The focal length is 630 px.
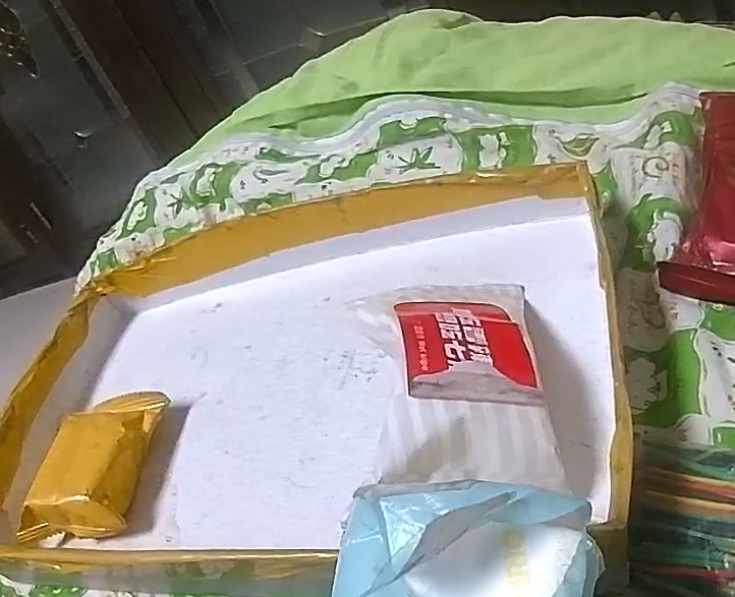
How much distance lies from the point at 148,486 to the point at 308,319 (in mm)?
110

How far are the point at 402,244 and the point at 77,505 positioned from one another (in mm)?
197

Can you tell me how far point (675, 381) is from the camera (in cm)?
19.7

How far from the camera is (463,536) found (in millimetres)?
100

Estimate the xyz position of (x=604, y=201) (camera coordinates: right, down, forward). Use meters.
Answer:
(0.112, -0.052, 0.289)

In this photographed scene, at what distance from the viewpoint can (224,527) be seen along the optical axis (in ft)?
0.76

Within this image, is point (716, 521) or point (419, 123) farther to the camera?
point (419, 123)

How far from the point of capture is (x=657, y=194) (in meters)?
0.26

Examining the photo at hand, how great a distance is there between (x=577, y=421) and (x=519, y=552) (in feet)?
0.38

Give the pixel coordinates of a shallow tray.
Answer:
(271, 564)

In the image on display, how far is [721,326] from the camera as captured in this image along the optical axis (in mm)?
206

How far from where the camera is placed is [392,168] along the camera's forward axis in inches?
14.25

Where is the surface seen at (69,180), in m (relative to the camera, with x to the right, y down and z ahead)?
(-0.885, -0.407, 1.729)

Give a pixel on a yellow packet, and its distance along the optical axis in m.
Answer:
[93,468], 0.249 m

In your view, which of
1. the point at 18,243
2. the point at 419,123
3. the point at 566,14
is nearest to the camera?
the point at 419,123

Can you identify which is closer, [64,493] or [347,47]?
[64,493]

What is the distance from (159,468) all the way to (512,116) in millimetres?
267

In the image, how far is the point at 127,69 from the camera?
4.466ft

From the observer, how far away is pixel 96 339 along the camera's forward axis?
36.4 cm
